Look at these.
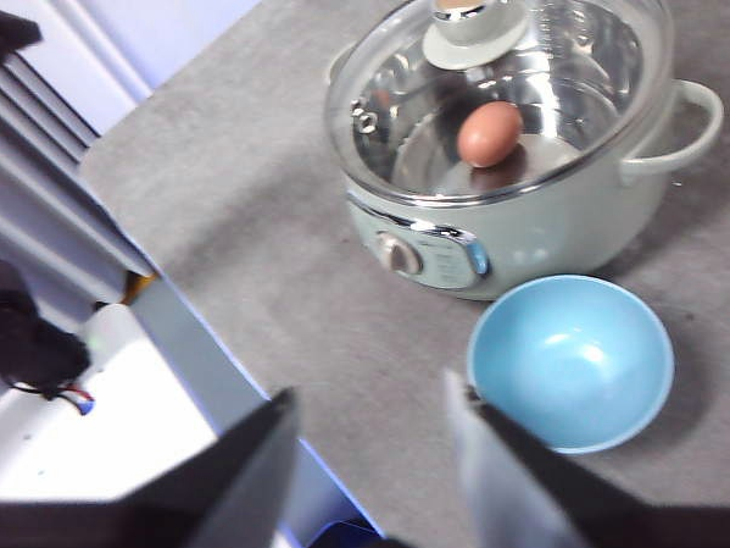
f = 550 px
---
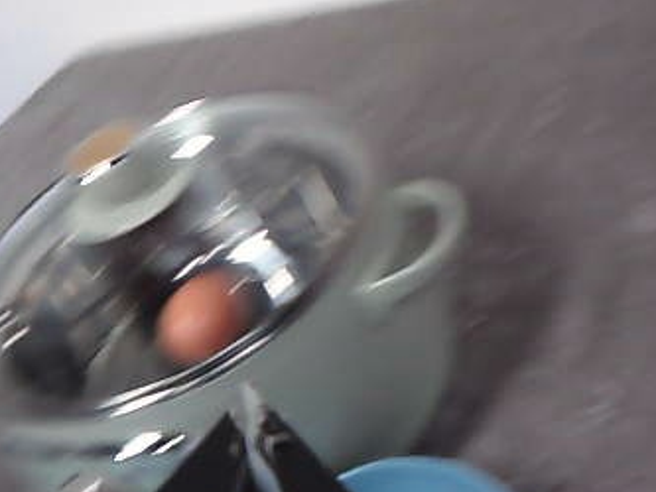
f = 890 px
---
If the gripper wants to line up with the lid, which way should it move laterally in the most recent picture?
left
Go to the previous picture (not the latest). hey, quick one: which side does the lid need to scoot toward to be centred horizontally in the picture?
left
